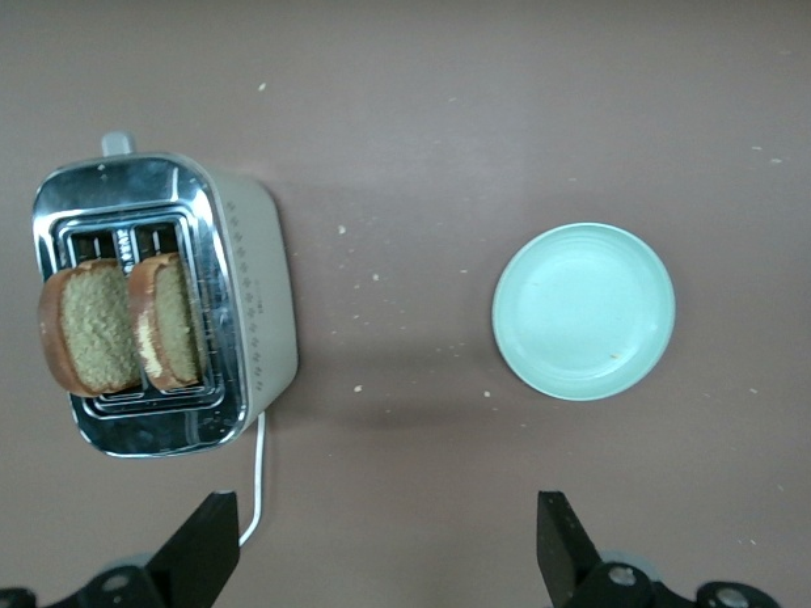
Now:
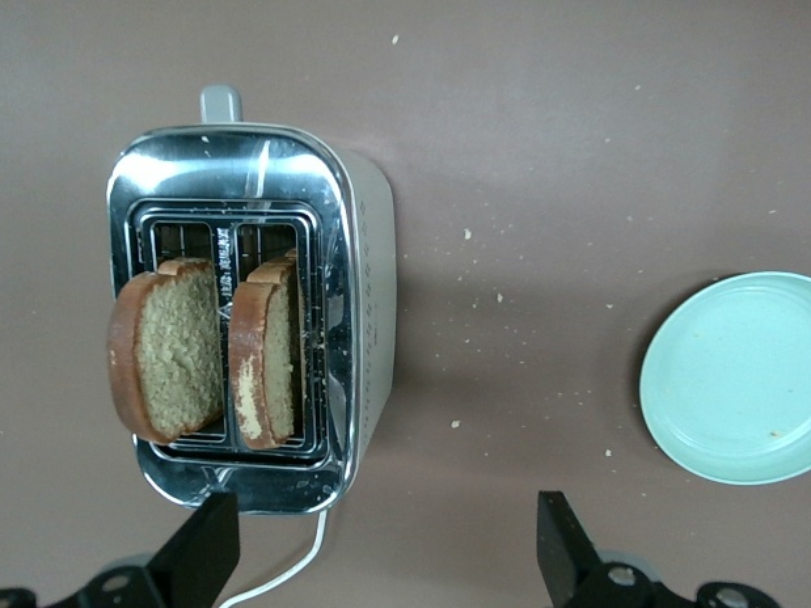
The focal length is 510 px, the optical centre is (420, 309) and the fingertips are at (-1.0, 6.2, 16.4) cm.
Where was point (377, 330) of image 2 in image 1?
[263, 303]
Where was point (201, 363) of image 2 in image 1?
[119, 338]
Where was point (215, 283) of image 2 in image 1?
[122, 273]
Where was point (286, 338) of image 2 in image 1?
[180, 306]
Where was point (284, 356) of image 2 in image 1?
[179, 319]
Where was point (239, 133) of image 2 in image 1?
[126, 160]
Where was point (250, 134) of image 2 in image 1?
[134, 160]
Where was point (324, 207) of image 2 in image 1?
[195, 205]
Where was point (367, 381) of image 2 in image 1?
[253, 338]
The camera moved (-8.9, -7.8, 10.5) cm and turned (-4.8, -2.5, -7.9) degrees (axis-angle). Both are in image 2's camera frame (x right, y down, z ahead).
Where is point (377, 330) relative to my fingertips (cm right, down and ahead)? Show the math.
Same point in image 1: (263, 303)
Lens distortion: small
With the camera's turn undone = (263, 303) rotated by (4.8, 2.5, 7.9) degrees = (291, 241)
Parallax in y = 241 - 330 = -89 px
Pixels from centre = 241 - 309 = -68 px
Depth = (focal length * move down - pixels from centre * move ahead) / parallax = (510 * (-7.8) - (-68) * 10.5) / (-89) = (-3978 - (-714)) / (-89) = -3264 / (-89) = 36.7 cm
Right of the camera = (x - centre x) * depth / focal length = (377 - 420) * 36.7 / 510 = -3.1 cm
Down from the camera = (y - centre y) * depth / focal length = (330 - 309) * 36.7 / 510 = 1.5 cm
From the fingertips = (right, down, depth) - fingertips = (-3.1, 1.5, 36.7) - (-1.0, 6.2, 16.4) = (-2.1, -4.7, 20.3) cm
Between the fingers? no
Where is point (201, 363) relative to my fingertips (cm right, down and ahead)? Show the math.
Same point in image 1: (119, 338)
Lens distortion: small
With the camera's turn undone = (119, 338) rotated by (4.8, 2.5, 7.9) degrees = (149, 256)
Parallax in y = 256 - 363 = -107 px
Pixels from centre = 256 - 309 = -53 px
Depth = (focal length * move down - pixels from centre * move ahead) / parallax = (510 * (-7.8) - (-53) * 10.5) / (-107) = (-3978 - (-556.5)) / (-107) = -3421.5 / (-107) = 32.0 cm
Right of the camera: about -13.9 cm
Down from the camera: about 3.4 cm
From the fingertips = (right, down, depth) - fingertips = (-13.9, 3.4, 32.0) - (-1.0, 6.2, 16.4) = (-12.9, -2.8, 15.6) cm
Between the fingers? no
